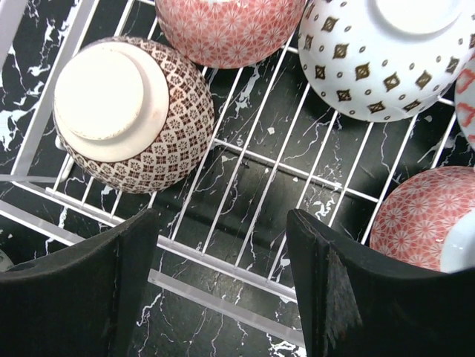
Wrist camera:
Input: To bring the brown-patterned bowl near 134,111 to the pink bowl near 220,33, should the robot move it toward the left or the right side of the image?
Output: right
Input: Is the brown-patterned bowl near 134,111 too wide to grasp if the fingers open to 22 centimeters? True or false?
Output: false
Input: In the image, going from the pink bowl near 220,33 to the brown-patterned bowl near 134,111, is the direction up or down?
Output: down
